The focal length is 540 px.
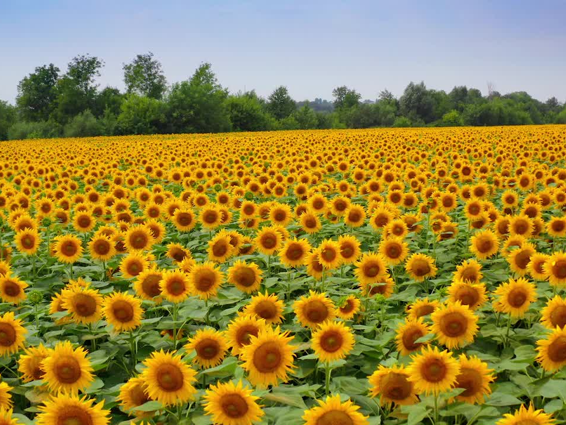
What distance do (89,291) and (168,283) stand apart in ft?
2.03

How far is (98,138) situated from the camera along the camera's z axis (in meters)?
38.9

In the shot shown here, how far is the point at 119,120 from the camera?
55.3 metres

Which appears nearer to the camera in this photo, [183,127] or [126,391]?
[126,391]

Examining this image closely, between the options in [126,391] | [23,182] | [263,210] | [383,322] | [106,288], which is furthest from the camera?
[23,182]

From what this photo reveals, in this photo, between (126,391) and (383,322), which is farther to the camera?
(383,322)

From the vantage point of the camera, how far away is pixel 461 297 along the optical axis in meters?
4.17

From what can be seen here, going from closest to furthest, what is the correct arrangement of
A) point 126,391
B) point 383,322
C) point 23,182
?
point 126,391 → point 383,322 → point 23,182

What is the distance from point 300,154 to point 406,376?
45.8 feet

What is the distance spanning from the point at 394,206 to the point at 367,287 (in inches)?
124

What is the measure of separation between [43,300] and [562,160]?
14.5m

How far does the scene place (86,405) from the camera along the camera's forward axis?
259 centimetres

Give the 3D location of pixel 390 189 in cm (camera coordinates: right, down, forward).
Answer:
(171, -36, 873)

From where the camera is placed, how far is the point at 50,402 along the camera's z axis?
8.53 ft

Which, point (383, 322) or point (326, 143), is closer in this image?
point (383, 322)

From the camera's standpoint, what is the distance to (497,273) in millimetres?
5889

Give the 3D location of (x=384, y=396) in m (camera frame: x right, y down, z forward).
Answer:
(0.58, 1.07, 3.17)

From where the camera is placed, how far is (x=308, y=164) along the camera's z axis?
13.6 m

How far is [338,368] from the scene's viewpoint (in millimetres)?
4112

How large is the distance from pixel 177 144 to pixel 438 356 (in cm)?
2062

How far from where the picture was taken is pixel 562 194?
7.99 m

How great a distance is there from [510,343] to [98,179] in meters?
10.5

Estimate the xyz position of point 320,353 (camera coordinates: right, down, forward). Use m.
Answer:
(0.23, 0.86, 3.34)
